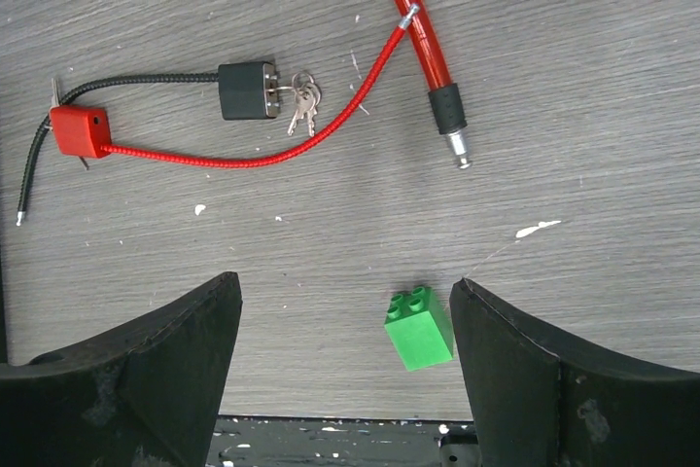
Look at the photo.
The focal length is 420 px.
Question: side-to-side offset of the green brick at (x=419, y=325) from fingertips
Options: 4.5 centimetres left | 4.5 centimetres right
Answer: 4.5 centimetres right

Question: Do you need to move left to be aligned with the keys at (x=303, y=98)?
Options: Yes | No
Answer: Yes

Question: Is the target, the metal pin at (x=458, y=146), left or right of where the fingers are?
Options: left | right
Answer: right

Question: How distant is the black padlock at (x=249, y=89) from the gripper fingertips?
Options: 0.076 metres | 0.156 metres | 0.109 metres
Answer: 0.156 metres

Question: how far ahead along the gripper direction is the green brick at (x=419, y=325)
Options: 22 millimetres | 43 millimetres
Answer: 43 millimetres

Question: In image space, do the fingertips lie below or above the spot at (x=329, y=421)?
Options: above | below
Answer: above

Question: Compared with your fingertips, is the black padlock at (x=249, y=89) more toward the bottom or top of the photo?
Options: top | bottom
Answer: top

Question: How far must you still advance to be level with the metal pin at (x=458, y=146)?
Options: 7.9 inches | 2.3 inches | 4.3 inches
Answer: 4.3 inches

